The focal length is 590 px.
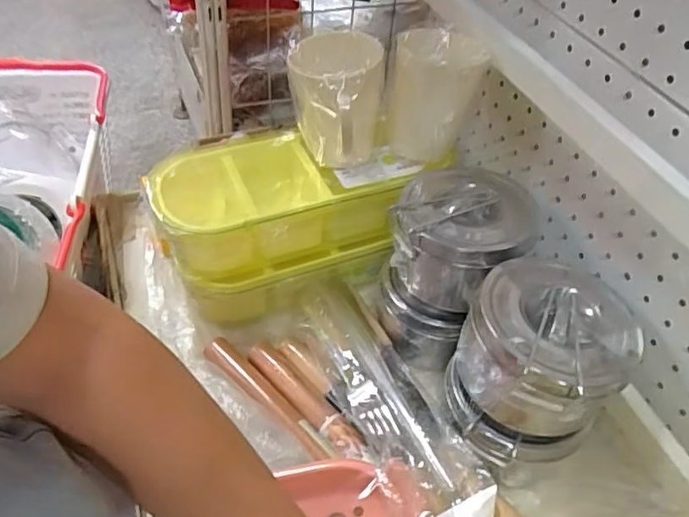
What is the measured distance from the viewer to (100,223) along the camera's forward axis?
0.681 m

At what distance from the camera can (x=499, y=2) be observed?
0.554 m

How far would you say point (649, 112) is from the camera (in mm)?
423

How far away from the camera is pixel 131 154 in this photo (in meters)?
1.021

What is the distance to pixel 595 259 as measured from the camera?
51.7 cm

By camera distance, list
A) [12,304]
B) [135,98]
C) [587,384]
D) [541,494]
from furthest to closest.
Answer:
1. [135,98]
2. [541,494]
3. [587,384]
4. [12,304]

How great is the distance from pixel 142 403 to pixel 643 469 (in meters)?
0.374

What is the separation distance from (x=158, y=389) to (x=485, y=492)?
25.0cm

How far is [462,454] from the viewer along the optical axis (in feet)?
1.480

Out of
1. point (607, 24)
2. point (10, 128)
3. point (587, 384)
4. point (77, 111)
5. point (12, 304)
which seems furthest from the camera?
point (77, 111)

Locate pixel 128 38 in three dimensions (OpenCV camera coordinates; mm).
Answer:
(-481, -489, 1295)

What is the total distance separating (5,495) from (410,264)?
34.8 centimetres

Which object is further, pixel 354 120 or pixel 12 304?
pixel 354 120

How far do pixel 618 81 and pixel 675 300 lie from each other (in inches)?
6.65

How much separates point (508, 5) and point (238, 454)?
0.456 meters

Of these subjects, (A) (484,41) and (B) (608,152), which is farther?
(A) (484,41)

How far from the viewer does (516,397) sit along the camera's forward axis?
43.2cm

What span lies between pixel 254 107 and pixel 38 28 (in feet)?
2.516

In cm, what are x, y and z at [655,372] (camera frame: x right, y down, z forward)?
(24.8, 9.1, 47.5)

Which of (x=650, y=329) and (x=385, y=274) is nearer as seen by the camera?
(x=650, y=329)

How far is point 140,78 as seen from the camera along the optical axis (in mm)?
1208

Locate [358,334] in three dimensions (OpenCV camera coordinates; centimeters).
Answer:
(1.4, 7.5, 58.5)

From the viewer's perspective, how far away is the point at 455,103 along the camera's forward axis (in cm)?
53.4
